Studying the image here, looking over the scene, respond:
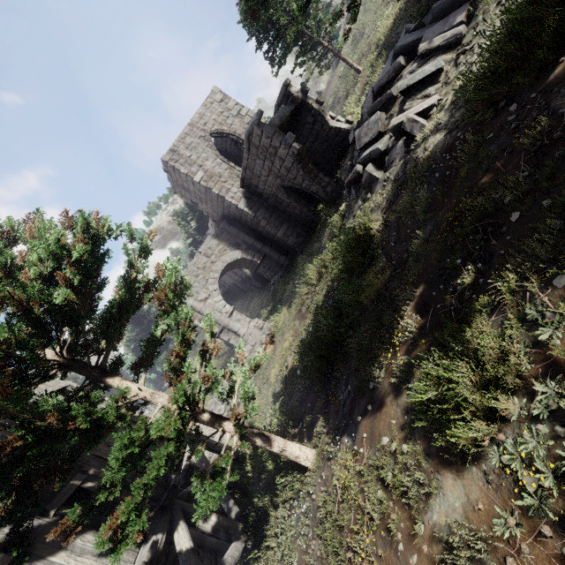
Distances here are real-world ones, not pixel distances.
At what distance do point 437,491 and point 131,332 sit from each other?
4460 centimetres

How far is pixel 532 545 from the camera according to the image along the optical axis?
7.28 ft

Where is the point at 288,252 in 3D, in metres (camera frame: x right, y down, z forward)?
(0.40, -2.13, 19.78)

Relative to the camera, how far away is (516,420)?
2.64 meters

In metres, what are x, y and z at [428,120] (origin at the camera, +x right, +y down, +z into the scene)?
(3.48, -3.86, 6.73)

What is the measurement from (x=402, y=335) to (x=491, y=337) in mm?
1395

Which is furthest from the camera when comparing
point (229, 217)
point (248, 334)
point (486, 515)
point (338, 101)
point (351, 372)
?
point (338, 101)

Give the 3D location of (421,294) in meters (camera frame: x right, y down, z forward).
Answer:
(2.17, 0.19, 4.41)

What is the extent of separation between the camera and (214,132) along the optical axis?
17.2 metres

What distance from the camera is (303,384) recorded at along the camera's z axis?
8875 millimetres

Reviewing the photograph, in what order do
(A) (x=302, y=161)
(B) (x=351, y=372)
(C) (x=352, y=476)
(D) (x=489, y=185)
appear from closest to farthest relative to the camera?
(D) (x=489, y=185) → (C) (x=352, y=476) → (B) (x=351, y=372) → (A) (x=302, y=161)

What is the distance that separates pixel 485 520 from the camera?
2549 mm

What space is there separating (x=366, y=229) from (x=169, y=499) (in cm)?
860

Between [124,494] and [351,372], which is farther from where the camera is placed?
[124,494]

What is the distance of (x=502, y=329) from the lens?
10.2ft

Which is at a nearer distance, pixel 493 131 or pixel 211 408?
pixel 493 131

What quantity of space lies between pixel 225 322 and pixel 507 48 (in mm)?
16279

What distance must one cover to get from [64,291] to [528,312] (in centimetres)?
612

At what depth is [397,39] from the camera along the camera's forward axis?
12.5 meters

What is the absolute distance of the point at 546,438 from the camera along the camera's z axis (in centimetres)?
239

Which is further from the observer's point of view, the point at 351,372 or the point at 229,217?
the point at 229,217

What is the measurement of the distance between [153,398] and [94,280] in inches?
103

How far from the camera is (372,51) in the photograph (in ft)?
55.1
